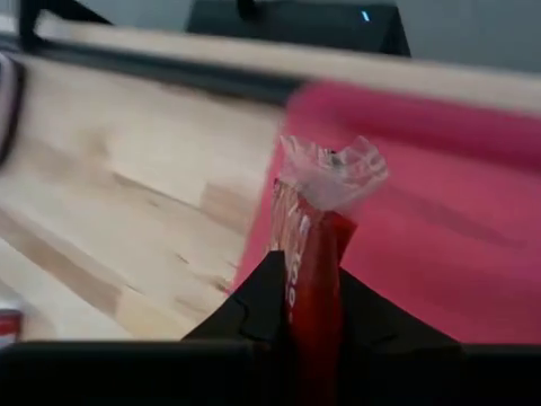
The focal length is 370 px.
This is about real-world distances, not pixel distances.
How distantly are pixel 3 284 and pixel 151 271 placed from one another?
249mm

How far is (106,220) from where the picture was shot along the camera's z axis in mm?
356

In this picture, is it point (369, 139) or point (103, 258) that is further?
point (103, 258)

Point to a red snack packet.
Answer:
(317, 244)

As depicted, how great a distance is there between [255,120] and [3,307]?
0.391 m

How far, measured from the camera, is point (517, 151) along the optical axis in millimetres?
197

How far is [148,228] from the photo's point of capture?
329 millimetres

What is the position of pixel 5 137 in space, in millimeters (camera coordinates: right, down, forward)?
(-332, -83, 444)

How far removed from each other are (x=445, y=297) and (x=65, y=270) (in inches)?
14.15

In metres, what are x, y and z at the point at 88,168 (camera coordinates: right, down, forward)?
(-0.191, -0.036, 0.377)

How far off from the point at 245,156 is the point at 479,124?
0.162m

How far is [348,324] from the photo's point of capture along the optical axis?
6.6 cm

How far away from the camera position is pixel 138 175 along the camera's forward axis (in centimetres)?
34.2

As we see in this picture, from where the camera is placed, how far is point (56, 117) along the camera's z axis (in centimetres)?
41.3

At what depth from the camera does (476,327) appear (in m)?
0.205

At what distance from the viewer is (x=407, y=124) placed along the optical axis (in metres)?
0.214

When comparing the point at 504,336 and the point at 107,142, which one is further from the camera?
the point at 107,142

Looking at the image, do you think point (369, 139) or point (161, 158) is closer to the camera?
point (369, 139)
